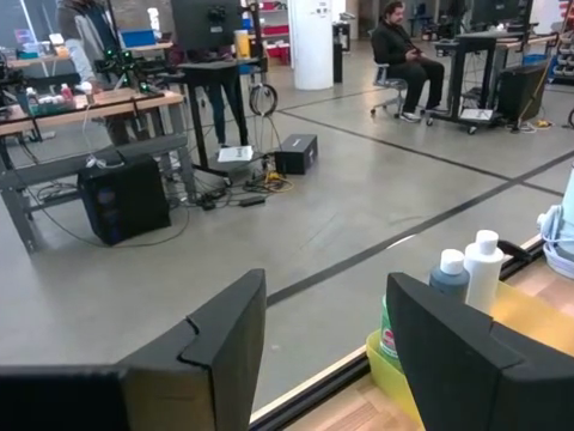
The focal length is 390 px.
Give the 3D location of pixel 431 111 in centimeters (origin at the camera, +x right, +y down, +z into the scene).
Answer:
(123.3, -88.4, 329.6)

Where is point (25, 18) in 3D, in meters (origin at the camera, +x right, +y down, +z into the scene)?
(-2.297, -1.729, 3.412)

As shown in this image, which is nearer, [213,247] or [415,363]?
[415,363]

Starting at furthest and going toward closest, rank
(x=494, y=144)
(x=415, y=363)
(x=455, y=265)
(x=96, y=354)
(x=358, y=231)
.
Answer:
(x=494, y=144) → (x=358, y=231) → (x=96, y=354) → (x=455, y=265) → (x=415, y=363)

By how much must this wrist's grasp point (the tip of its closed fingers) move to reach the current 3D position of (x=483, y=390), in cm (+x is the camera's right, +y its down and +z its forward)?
(2.0, 0.8, -4.8)

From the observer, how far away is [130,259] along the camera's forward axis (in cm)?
210.2

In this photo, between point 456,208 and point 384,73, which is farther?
point 384,73

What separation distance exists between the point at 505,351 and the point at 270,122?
358.6 cm

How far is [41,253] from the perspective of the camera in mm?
2283

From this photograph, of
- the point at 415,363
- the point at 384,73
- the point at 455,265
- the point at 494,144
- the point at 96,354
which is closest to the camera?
the point at 415,363

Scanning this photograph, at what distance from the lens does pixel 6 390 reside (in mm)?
36

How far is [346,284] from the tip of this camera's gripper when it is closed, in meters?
1.676

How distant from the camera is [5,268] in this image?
2212 millimetres

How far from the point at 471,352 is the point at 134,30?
3.265m

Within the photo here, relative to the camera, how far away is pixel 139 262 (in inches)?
81.06

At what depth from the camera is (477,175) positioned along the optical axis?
2.404 metres

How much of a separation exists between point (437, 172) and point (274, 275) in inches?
53.02

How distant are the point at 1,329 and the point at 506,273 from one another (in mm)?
2079

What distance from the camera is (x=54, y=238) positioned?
240.3 centimetres

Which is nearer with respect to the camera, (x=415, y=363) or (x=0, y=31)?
(x=415, y=363)

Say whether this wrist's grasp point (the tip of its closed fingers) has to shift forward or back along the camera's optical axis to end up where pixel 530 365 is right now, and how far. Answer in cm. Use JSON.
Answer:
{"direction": "back", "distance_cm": 5.2}

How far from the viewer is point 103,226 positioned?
6.885ft

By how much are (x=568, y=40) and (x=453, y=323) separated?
15.732 feet

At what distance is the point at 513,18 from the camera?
10.085ft

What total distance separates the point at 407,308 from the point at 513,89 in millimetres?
3578

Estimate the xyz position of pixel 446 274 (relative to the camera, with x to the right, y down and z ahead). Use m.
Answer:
(0.177, 0.066, 0.424)

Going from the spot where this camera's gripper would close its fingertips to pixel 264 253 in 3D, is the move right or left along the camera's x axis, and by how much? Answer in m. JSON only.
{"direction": "left", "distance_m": 0.125}
